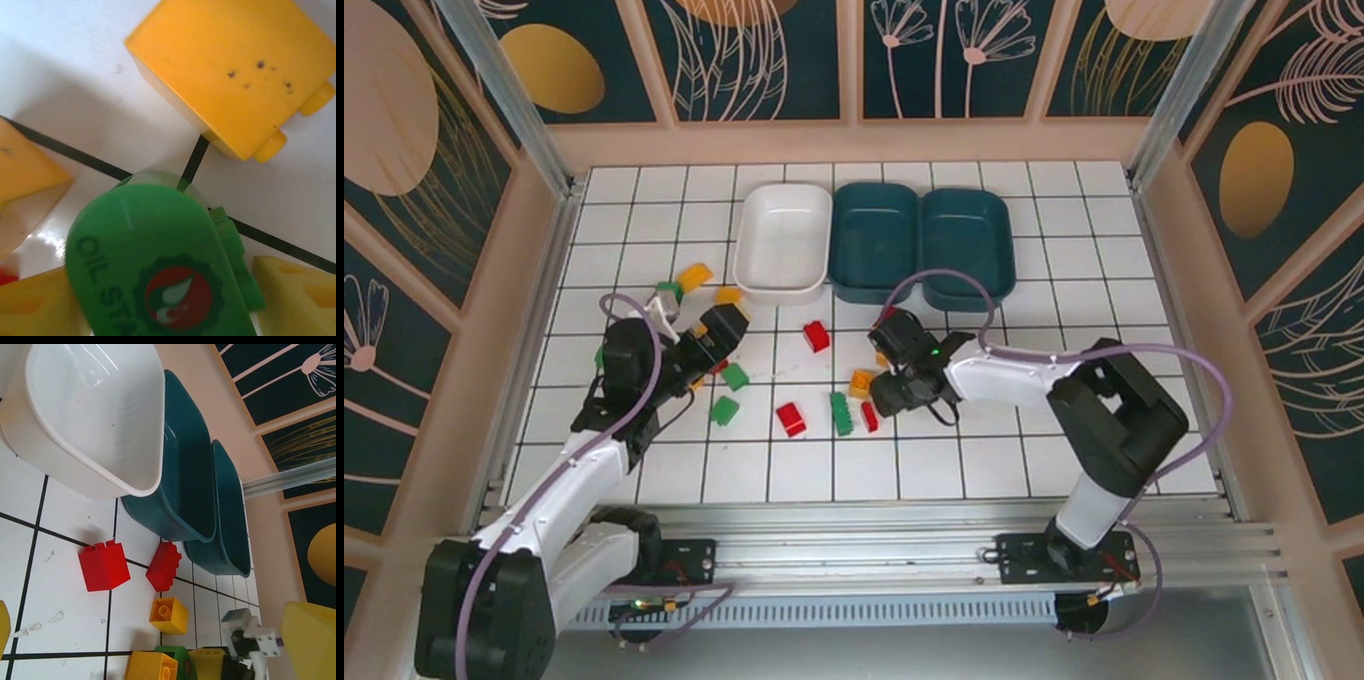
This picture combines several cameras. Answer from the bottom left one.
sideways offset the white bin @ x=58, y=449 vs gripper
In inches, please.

2.6in left, roughly.

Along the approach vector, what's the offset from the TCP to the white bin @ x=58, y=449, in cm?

Around 14.1cm forward.

